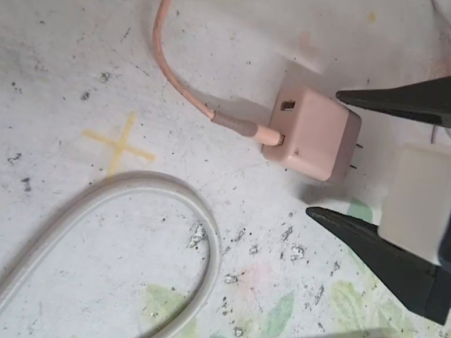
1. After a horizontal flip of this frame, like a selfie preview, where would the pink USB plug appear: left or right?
left
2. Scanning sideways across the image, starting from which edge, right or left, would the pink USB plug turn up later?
left
